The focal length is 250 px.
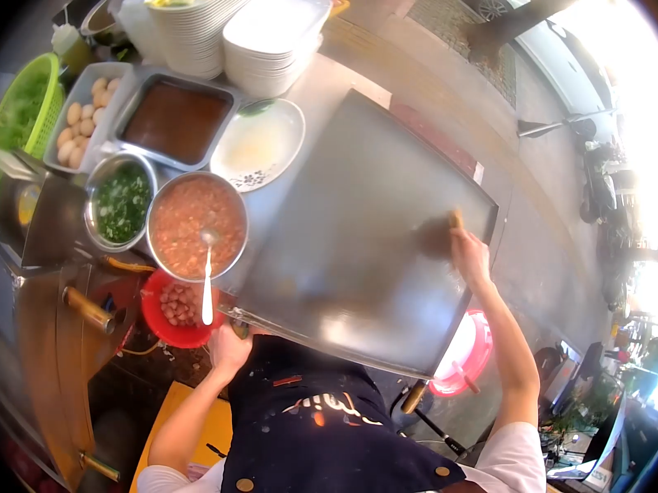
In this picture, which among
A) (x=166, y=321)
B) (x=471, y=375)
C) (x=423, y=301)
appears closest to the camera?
(x=423, y=301)

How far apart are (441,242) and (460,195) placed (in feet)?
0.465

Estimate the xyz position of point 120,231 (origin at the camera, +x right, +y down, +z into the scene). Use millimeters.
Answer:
(-408, -31, 372)

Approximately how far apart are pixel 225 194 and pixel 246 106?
0.685 feet

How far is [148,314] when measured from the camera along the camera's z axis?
0.823 metres

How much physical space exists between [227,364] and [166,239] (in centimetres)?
24.9

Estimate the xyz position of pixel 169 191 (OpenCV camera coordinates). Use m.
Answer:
(-0.263, -0.093, 0.353)

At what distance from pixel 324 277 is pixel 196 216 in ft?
1.061

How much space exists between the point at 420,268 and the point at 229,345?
48.4 cm

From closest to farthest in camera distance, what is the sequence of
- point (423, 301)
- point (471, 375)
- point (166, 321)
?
1. point (423, 301)
2. point (471, 375)
3. point (166, 321)

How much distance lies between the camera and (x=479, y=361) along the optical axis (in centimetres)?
79.9

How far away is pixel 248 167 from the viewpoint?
0.470 meters

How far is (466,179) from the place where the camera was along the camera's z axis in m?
0.618

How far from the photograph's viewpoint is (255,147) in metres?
0.464

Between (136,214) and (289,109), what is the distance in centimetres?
37.6

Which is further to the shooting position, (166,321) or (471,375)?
(166,321)

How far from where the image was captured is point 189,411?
1.024ft

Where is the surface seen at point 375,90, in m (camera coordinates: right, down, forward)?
(0.118, -0.398, 0.551)

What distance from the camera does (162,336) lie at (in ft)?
2.662

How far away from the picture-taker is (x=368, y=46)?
1476 millimetres

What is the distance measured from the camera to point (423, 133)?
0.577 m

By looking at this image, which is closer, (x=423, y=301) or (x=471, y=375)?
(x=423, y=301)
